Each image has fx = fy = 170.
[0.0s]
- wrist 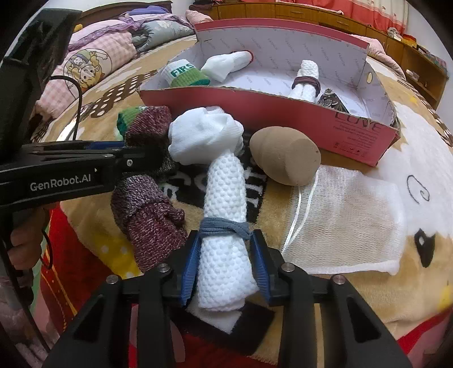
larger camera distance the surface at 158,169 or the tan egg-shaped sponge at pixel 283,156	The surface at 158,169.
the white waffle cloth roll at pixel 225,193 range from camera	11.0 cm.
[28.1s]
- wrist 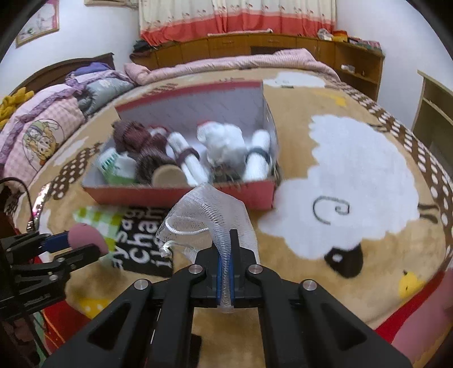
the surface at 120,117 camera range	27.8 cm.
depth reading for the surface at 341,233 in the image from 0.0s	10.3 cm.
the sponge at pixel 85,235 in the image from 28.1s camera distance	13.0 cm.
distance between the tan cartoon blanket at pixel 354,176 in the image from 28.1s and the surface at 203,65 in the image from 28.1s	110.2 cm.
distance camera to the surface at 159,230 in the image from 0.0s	10.2 cm.
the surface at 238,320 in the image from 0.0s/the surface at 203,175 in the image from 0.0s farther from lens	The surface at 203,175 in the image from 0.0s.
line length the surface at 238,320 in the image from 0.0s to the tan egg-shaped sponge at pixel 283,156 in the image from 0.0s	11.8 cm.
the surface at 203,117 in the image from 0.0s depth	11.3 cm.
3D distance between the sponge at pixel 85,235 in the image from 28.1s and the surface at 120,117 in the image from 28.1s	25.1 cm.
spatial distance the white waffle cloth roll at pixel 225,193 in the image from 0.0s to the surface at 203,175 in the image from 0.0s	4.3 cm.
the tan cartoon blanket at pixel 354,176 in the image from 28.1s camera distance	20.3 cm.
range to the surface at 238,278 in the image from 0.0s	8.9 cm.
